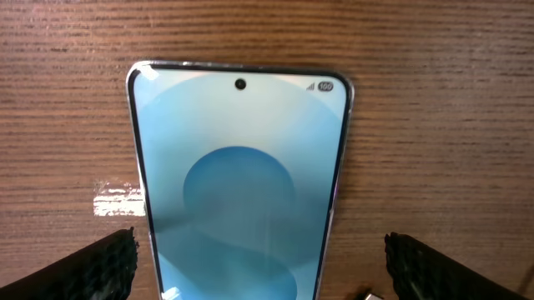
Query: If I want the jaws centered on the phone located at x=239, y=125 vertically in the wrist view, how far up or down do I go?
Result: 4.0 cm up
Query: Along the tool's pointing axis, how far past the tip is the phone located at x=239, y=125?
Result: 1.5 cm
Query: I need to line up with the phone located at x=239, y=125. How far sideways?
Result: 0.8 cm left
